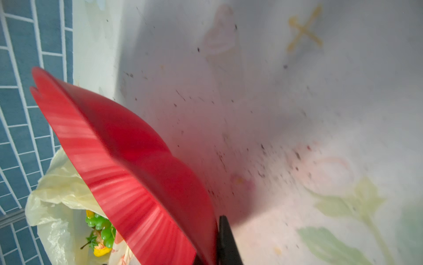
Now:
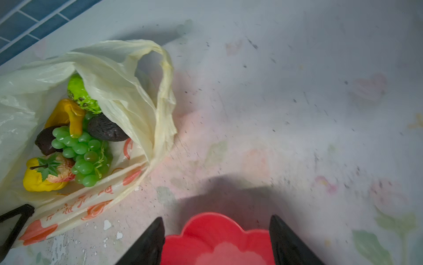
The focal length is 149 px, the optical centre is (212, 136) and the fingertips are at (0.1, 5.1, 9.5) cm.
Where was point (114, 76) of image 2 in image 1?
[62, 179]
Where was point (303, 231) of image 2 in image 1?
[250, 243]
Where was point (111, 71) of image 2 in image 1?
[58, 177]
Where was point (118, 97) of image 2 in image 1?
[66, 194]
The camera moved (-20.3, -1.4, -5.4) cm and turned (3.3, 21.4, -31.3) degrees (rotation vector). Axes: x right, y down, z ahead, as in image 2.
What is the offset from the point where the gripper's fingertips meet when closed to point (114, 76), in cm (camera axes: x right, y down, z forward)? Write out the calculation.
Same point in image 1: (62, 179)
Lens distortion: small
Corrected for the turn = (62, 179) rotated by (-3.3, -21.4, 31.3) degrees = (-138, 50)
Disparity in x = -138 - 114 = -252 px
Pixels from centre = -138 - 212 = -350 px
Depth = (focal length * move right - pixels from centre * move ahead) / disparity = (149 * (-20.3) - (-350) * (-5.4)) / (-252) = (-3024.7 - 1890) / (-252) = -4914.7 / (-252) = 19.5 cm
Right of the camera ≈ -12.9 cm
Down from the camera ≈ -7.3 cm
Offset = (right, down, depth) - fingertips = (-12.9, -7.3, 19.5) - (0.1, 5.1, 9.5) = (-13.0, -12.4, 10.0) cm
Would the fingertips close on that exact spot? no
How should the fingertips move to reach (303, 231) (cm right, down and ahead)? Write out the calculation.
Same point in image 1: (250, 243)
Lens distortion: small
Corrected for the turn = (250, 243) rotated by (-3.3, -21.4, 31.3) degrees = (127, 251)
Disparity in x = 127 - 303 = -176 px
Pixels from centre = 127 - 212 = -85 px
Depth = (focal length * move right - pixels from centre * move ahead) / disparity = (149 * (-20.3) - (-85) * (-5.4)) / (-176) = (-3024.7 - 459) / (-176) = -3483.7 / (-176) = 19.8 cm
Right of the camera ≈ 12.1 cm
Down from the camera ≈ 11.8 cm
Offset = (right, down, depth) - fingertips = (12.1, 11.8, 19.8) - (0.1, 5.1, 9.5) = (12.0, 6.7, 10.3) cm
Would the fingertips close on that exact spot? no
